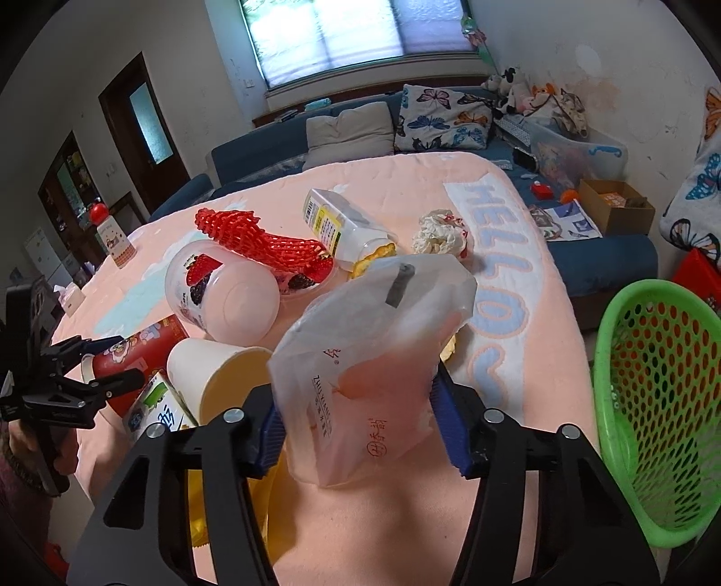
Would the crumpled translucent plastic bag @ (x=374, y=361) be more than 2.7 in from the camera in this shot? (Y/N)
Y

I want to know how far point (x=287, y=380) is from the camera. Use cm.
It's roughly 8.4 cm from the lens.

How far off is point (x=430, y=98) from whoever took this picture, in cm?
140.8 cm from the camera.

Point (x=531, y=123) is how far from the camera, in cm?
Roughly 88.7 cm from the viewpoint.

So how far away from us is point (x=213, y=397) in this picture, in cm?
13.8 cm.

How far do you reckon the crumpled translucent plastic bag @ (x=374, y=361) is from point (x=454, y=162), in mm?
Just about 471 mm.

